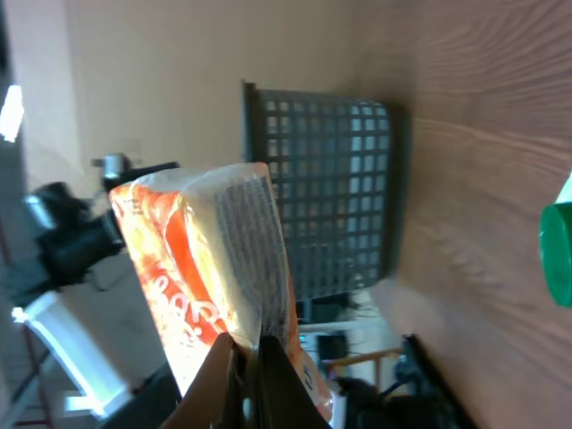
How much distance separates the camera from the surface at column 547, row 101? (in centimetres) Number only.
37.5
The surface at column 340, row 225 vs the surface at column 516, row 28: is the first one nearer the camera? (yes/no)
no
What depth does the camera see the surface at column 132, row 349 at? (in centimetres) Number only.
52.8
The surface at column 47, row 375 and the surface at column 311, row 223: which one is nearer to the camera?
surface at column 311, row 223
How far is it from the surface at column 311, row 223 over to the surface at column 547, row 101? (in centimetres) Number only.
37.8
distance from camera to the surface at column 392, row 230? (in centimetres) Number only.
73.5
